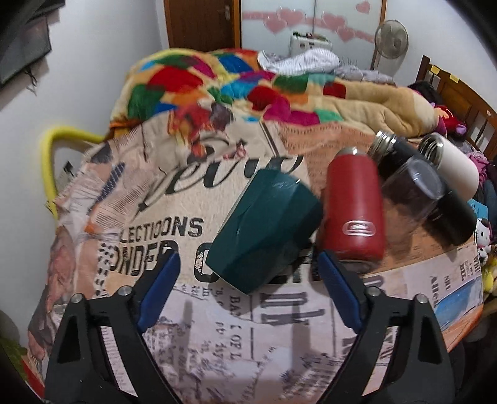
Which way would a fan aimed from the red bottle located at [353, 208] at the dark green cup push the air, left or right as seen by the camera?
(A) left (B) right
(A)
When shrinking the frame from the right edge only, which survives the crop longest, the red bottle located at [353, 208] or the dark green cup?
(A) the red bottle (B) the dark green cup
(B)
